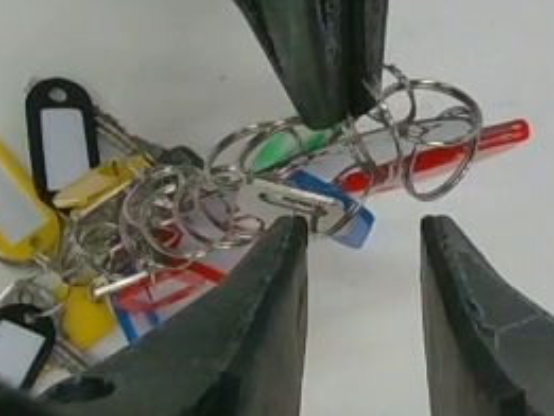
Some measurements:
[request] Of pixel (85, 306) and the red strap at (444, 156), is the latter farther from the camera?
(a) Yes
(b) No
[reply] b
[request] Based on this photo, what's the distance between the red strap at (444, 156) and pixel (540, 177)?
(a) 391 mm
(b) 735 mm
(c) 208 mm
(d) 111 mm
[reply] c
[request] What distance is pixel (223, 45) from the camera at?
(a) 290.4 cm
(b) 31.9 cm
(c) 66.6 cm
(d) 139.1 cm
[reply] b
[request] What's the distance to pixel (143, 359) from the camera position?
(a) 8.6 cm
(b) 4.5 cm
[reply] a
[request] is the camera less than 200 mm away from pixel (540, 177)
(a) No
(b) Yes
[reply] a
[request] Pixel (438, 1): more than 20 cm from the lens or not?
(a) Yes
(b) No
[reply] a
